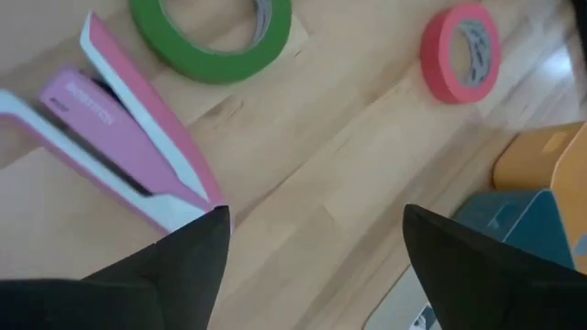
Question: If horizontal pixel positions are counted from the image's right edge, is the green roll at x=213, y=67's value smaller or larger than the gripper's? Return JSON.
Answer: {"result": "larger"}

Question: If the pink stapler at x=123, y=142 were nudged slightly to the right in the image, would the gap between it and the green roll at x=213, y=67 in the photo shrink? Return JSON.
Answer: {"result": "yes"}

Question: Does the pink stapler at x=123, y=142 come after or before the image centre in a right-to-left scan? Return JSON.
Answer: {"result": "after"}

